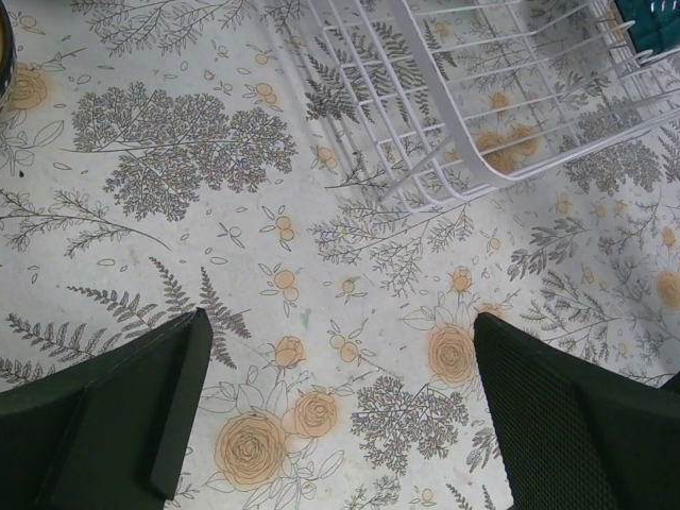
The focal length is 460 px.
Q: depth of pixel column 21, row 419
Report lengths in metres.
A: 0.064 m
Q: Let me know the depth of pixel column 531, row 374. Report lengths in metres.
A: 0.102 m
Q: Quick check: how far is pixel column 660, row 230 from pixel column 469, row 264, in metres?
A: 0.241 m
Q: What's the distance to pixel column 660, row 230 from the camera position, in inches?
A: 17.3 in
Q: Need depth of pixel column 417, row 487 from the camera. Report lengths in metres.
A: 0.281 m
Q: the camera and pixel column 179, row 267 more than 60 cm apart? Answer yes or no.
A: no
